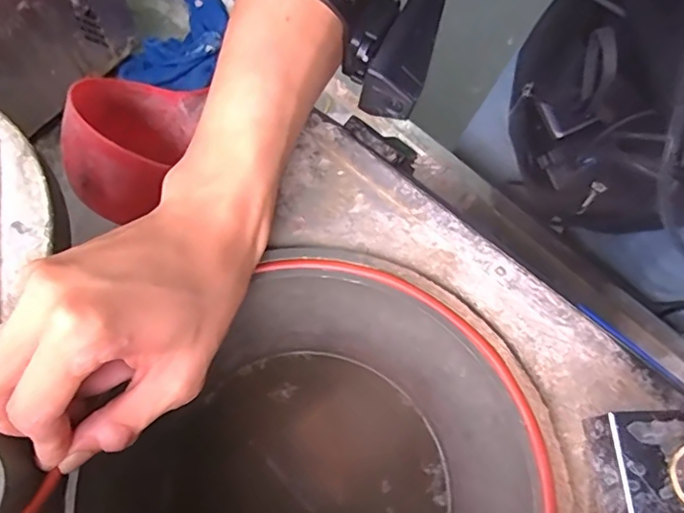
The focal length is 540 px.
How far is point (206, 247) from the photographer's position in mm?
227

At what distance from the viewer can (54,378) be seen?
0.593 ft

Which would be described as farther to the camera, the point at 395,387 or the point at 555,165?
the point at 555,165

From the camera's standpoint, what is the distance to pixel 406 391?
1.200 feet

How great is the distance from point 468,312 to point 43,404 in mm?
188

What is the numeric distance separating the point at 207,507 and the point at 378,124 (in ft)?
1.381

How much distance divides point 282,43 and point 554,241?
38.6cm

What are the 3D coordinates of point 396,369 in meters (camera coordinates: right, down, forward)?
(0.035, 0.074, 0.349)

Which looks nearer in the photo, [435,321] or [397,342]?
[435,321]

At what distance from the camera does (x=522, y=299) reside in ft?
0.908

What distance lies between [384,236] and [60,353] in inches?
6.57

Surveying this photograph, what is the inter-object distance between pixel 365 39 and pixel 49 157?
0.434 meters

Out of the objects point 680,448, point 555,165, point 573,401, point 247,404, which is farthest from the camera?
point 555,165

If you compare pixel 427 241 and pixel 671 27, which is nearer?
pixel 427 241

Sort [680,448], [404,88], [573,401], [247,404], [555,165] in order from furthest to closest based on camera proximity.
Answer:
1. [555,165]
2. [247,404]
3. [404,88]
4. [573,401]
5. [680,448]

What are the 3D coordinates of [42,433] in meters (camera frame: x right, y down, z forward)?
(-0.115, 0.068, 0.195)

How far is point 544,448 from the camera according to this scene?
0.238 meters

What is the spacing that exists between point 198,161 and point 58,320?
10.2 cm

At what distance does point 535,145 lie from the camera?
53.0 cm

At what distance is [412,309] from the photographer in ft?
0.891

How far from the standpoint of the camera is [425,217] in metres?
0.294

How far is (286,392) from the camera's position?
0.367 metres

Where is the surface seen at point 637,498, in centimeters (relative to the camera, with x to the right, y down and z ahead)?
(10.3, 8.5, 19.1)
